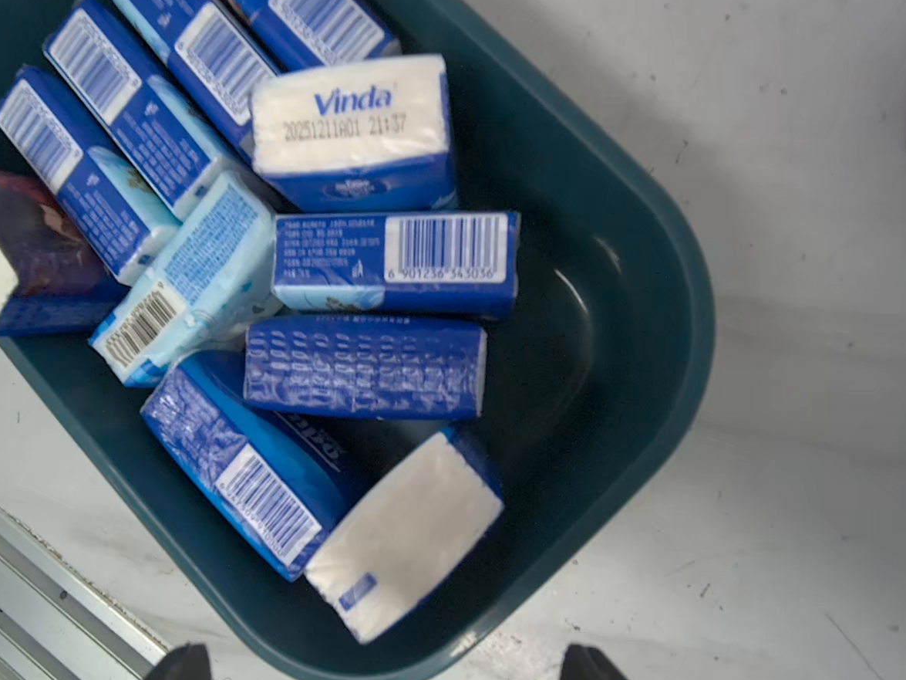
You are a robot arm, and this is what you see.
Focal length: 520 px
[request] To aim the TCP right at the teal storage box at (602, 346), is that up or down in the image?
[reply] Looks like up.
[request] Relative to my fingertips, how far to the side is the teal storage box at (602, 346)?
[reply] Probably 7.8 centimetres to the right.
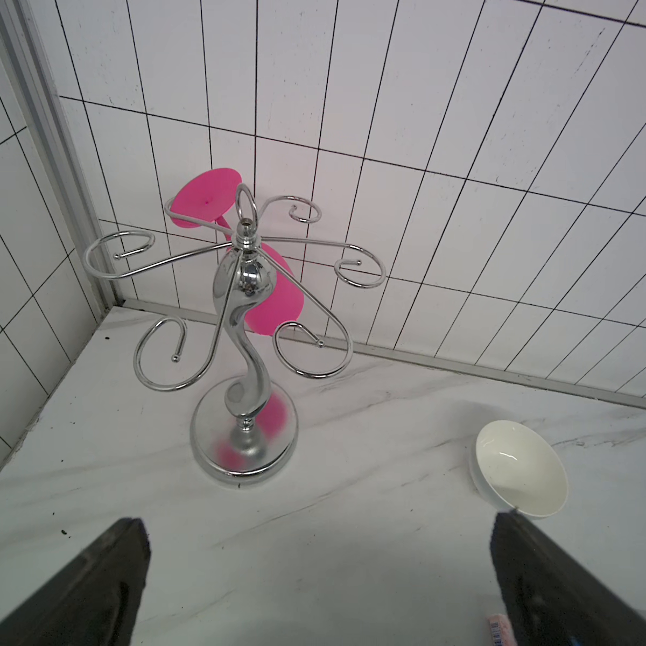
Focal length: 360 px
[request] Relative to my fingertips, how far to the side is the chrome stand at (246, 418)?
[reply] Probably 7.3 centimetres to the left.
